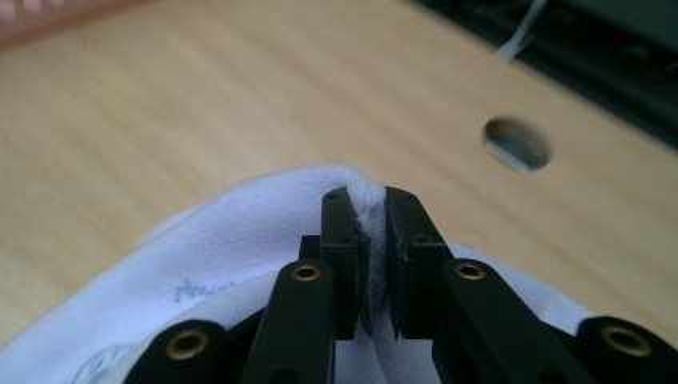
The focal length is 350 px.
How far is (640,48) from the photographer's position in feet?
4.87

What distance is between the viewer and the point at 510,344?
52 mm

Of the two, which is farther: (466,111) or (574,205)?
(466,111)

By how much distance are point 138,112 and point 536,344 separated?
23.6cm

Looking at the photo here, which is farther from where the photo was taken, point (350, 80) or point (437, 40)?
point (437, 40)

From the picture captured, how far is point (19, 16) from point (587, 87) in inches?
66.87

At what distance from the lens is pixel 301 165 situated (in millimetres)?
209

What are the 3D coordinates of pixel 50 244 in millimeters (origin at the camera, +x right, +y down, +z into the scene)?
(-138, 25, 165)

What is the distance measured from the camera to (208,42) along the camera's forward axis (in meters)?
0.26

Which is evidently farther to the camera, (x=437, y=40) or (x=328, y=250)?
(x=437, y=40)

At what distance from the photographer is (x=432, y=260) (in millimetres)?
78

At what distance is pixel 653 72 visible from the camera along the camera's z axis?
1.49m

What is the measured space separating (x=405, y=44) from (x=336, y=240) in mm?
254

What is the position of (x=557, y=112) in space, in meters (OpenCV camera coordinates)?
(0.168, -0.061, 0.265)

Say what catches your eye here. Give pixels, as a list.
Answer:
- towel (264, 216)

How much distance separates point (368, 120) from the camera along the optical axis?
236 millimetres

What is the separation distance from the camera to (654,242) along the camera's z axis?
210 millimetres

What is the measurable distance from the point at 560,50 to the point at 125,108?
1.77m
